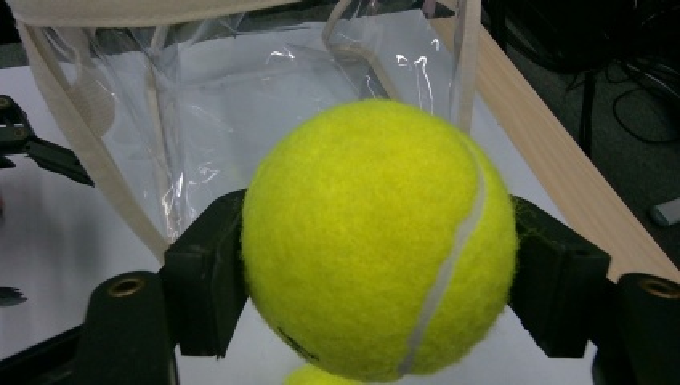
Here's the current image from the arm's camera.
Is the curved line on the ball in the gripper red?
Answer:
No, it's whitish grey.
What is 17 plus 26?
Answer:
43
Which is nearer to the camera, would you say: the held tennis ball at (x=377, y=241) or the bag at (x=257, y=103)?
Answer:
held tennis ball
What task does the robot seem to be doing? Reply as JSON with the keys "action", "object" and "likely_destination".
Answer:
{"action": "pick up and place", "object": "tennis ball", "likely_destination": "clear bag"}
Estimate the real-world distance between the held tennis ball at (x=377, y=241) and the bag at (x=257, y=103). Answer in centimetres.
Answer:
34
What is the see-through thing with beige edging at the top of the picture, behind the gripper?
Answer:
A clear plastic bag.
